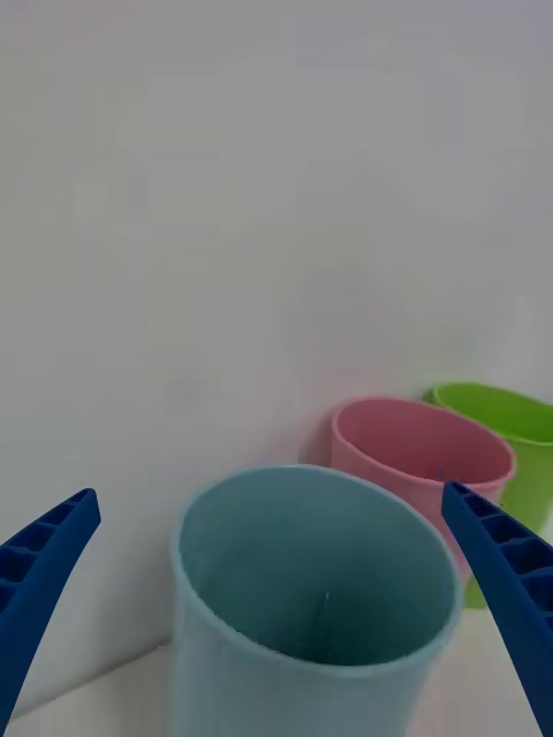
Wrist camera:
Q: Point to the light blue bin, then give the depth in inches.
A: (x=312, y=645), 15in
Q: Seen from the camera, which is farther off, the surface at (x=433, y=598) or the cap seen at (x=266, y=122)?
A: I don't see any cap in this image.
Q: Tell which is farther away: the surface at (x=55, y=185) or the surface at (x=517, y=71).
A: the surface at (x=517, y=71)
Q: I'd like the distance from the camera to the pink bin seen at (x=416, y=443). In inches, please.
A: 20in
